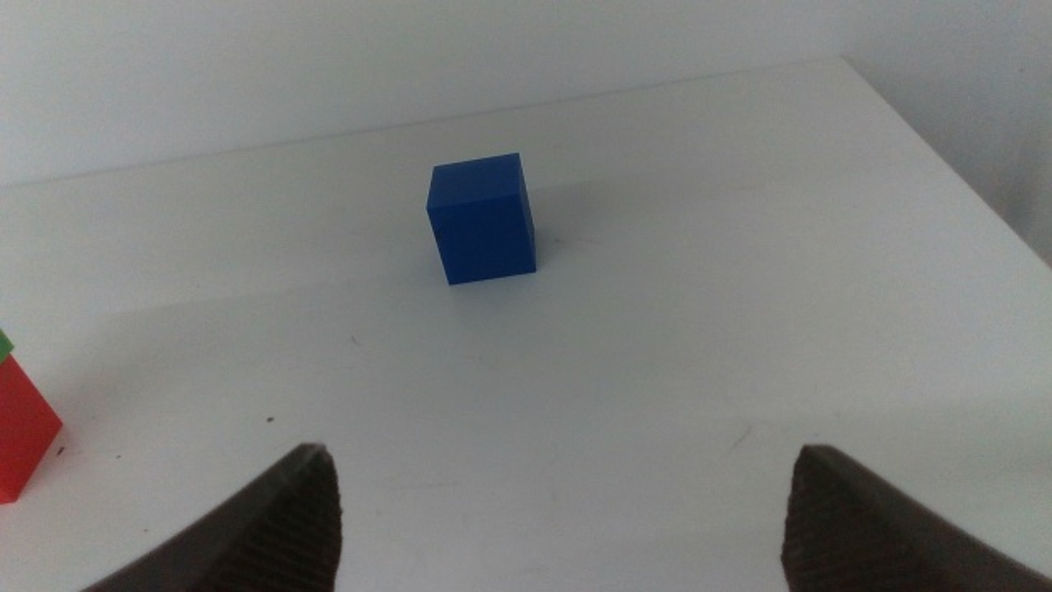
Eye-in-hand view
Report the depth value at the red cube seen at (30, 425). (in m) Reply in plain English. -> Along the camera's viewing axis, the red cube seen at (30, 425) is 0.354 meters out.
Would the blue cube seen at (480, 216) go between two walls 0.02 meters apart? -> No.
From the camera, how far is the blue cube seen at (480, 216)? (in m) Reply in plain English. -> Seen from the camera, the blue cube seen at (480, 216) lies at a depth of 0.398 meters.
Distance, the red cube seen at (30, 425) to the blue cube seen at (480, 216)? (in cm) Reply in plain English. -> From the red cube seen at (30, 425) to the blue cube seen at (480, 216) it is 23.9 centimeters.
